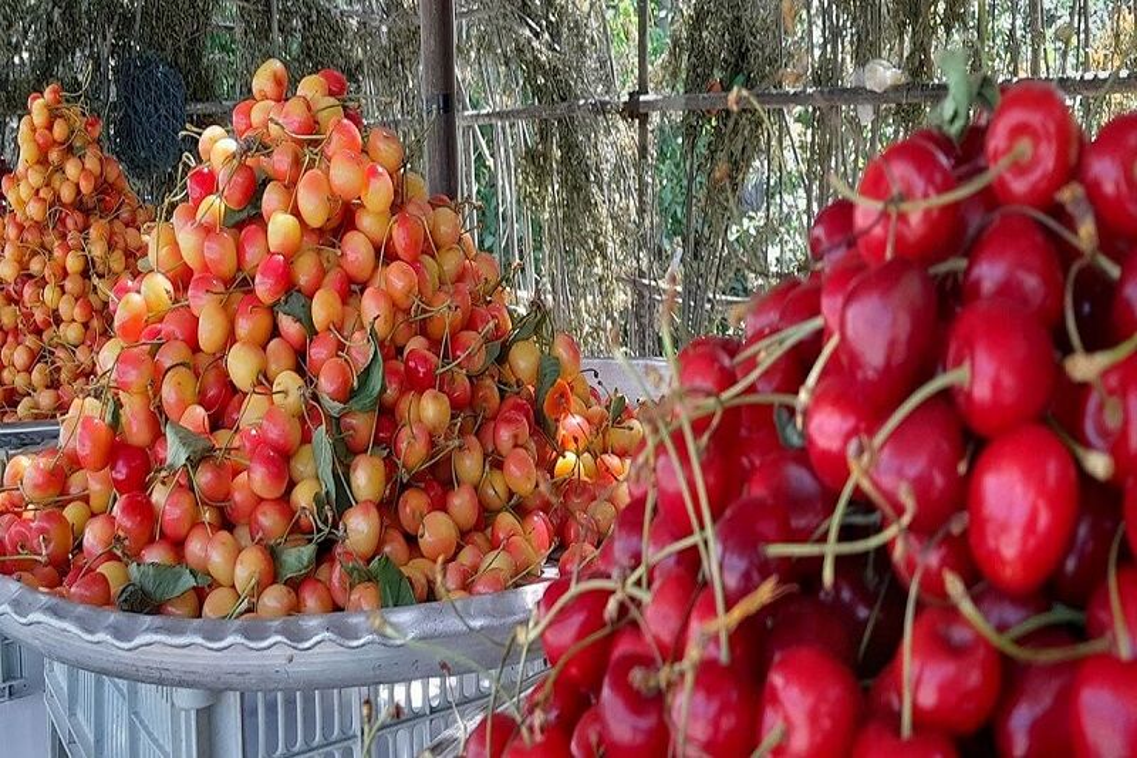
[request] For this image, determine the depth of the red cherry near <1022, 508>. [cm] A rough figure will do.
[reply] 25cm
